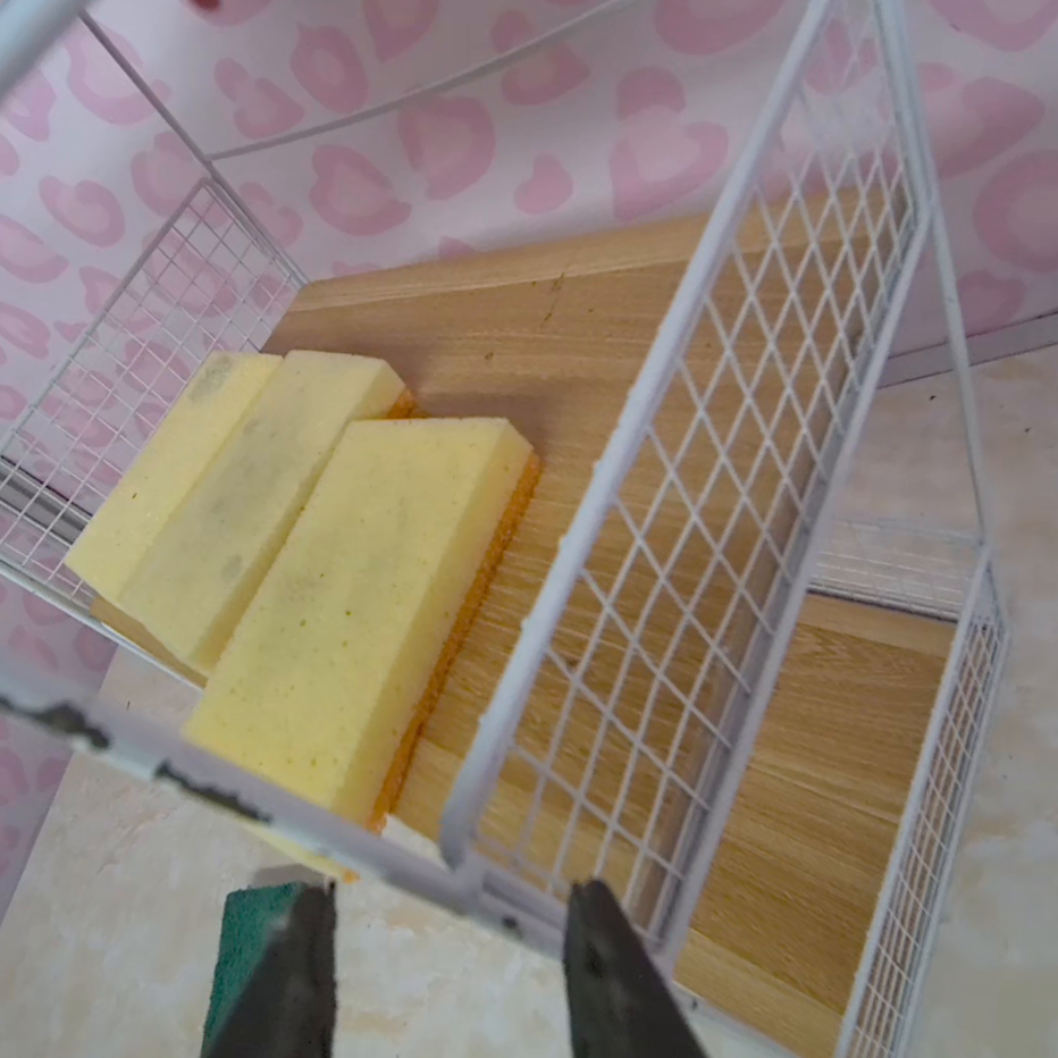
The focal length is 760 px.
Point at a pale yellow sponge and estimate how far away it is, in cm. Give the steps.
Pixel: (213, 552)
Endpoints: (153, 636), (366, 358)
Apparent span = sqrt((366 - 153)^2 + (636 - 358)^2) = 350 px
Real span: about 11.4 cm
Distance from the camera = focal length * real span / apparent span = 760 * 11.4 / 350 = 24.8 cm
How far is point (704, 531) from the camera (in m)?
0.168
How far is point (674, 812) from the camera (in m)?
0.153
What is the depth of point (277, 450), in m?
0.269
